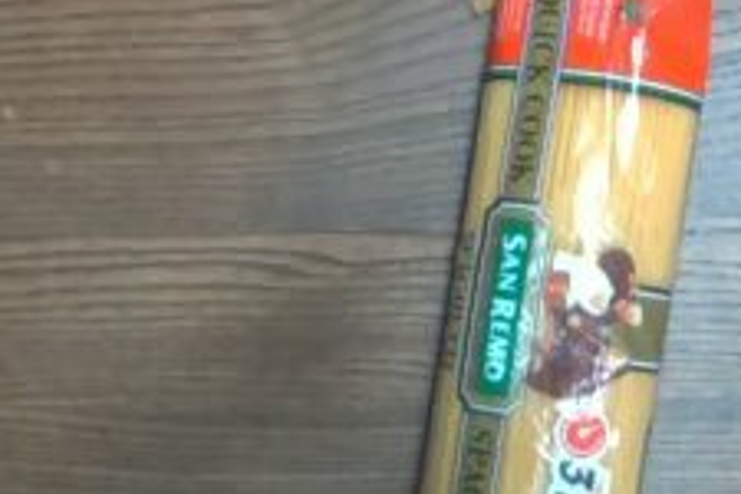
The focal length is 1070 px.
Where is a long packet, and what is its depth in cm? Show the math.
Pixel: (561, 291)
Opposite edges: (449, 304), (664, 337)
Size in the image = √((664 - 449)² + (337 - 304)²) = 218 px
Physical size ≈ 8.3 cm
Distance from the camera = focal length × physical size / size in the image = 1070 × 8.3 / 218 = 40.7 cm
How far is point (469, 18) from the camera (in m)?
0.448
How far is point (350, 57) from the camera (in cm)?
44.9
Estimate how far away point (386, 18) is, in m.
0.450
